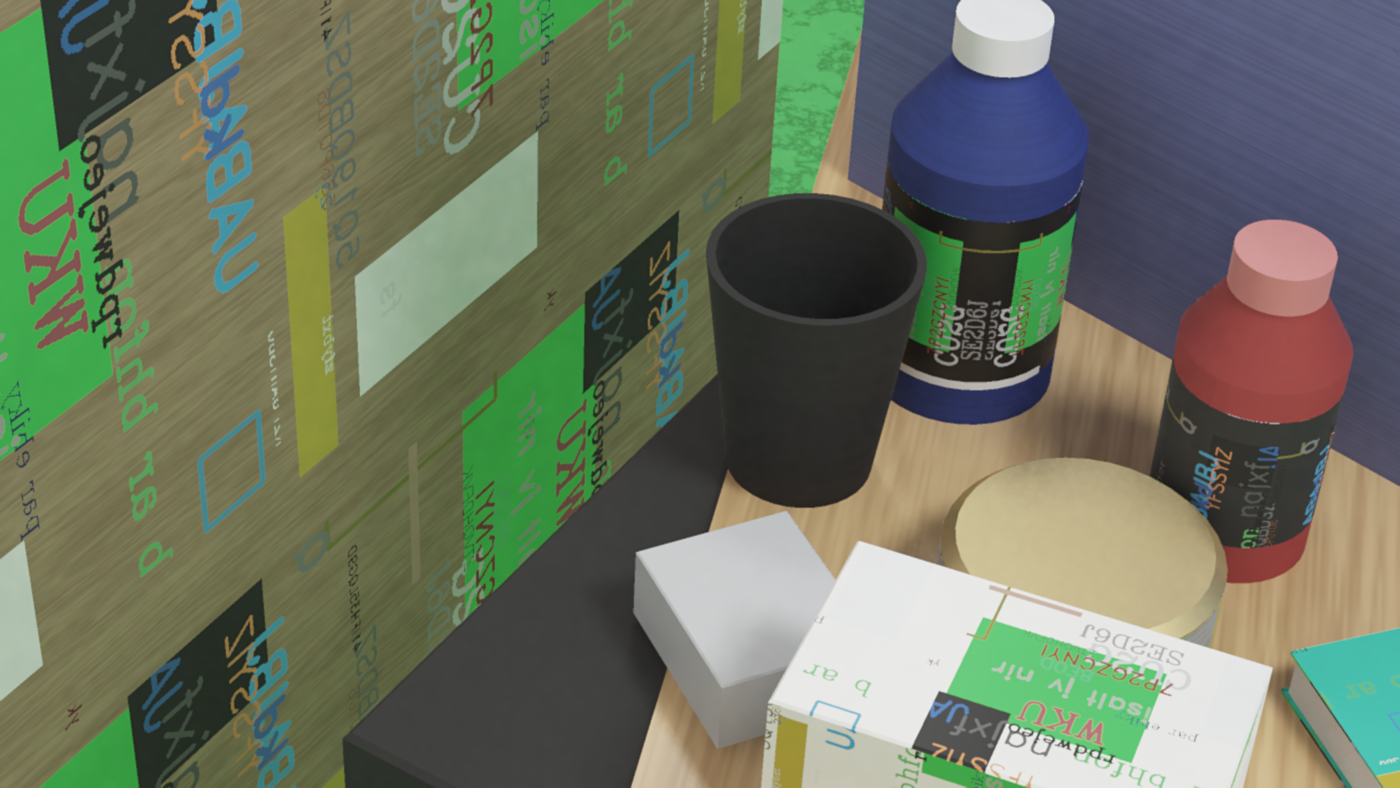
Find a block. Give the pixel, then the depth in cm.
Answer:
(731, 616), 79.7 cm

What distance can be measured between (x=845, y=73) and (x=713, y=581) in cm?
166.1

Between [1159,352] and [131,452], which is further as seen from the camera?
[131,452]

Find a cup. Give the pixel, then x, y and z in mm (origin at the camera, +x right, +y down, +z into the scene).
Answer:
(809, 369), at (33, -7, 828)

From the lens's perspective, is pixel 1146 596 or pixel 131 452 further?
pixel 131 452

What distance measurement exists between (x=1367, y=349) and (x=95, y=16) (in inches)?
20.37

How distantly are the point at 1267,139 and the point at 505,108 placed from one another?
604mm

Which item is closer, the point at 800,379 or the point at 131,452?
the point at 800,379

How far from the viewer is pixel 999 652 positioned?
2.359 feet

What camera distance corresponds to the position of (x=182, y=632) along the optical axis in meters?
1.321

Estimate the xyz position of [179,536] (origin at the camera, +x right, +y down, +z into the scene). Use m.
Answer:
(-0.243, 0.067, 1.287)

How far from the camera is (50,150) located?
1.098 m

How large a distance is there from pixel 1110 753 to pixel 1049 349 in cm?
24.0

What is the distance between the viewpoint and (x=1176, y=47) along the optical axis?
87.7cm

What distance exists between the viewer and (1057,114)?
85.5 cm

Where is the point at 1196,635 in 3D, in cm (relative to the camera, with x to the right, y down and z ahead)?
(14.4, 7.0, 79.7)

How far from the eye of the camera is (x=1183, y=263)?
0.917m

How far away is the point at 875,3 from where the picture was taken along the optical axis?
96.4cm

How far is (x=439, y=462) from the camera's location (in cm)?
148.3
